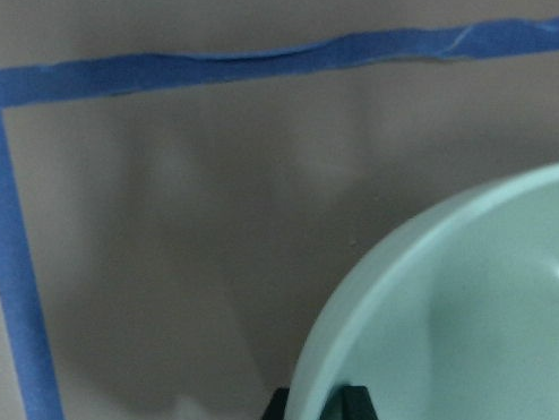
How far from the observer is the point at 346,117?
0.15m

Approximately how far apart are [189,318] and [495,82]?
0.12m

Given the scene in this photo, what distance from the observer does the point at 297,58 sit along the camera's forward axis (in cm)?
15.2

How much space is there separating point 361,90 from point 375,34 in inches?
0.64

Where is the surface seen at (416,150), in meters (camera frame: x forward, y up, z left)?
(0.159, 0.018, -0.042)

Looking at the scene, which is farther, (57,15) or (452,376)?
(452,376)

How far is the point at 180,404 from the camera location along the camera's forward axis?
15.8 centimetres

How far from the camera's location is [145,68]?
14.6cm

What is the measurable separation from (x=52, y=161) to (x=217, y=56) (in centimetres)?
5.5

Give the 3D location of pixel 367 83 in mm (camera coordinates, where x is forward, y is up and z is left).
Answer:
(155, 37, -26)

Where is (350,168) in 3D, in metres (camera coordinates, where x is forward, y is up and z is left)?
(0.157, 0.012, -0.021)

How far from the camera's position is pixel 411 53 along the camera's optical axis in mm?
156

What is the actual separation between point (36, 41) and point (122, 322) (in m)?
0.08

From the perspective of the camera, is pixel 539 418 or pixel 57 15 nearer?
pixel 57 15

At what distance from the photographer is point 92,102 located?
14.5 cm

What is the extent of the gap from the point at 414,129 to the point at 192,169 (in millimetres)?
67

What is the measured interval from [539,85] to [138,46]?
120 mm

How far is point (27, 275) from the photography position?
0.15 m

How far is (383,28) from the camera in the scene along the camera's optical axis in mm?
154

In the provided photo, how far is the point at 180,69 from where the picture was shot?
0.15 m
